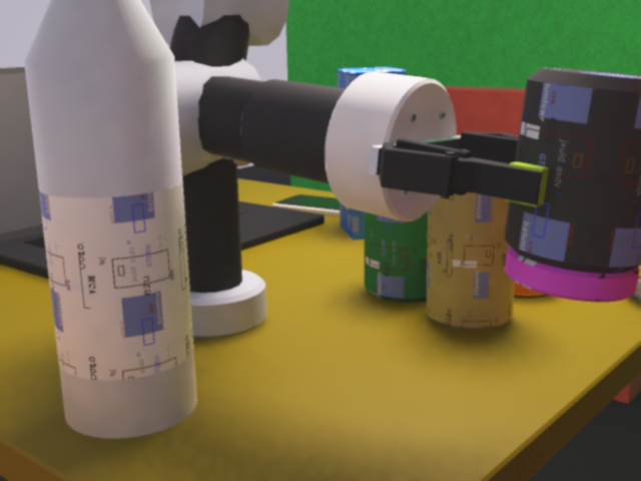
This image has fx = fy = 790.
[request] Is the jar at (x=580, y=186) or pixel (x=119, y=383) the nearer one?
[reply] the jar at (x=580, y=186)
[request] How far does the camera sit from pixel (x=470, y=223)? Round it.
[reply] 0.63 m
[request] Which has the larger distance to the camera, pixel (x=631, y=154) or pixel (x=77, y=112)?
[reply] pixel (x=77, y=112)
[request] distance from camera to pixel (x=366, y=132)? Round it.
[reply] 0.44 m
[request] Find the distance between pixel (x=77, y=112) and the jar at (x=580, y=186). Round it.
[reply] 0.27 m
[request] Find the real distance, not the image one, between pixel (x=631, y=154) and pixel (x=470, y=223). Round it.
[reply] 0.26 m
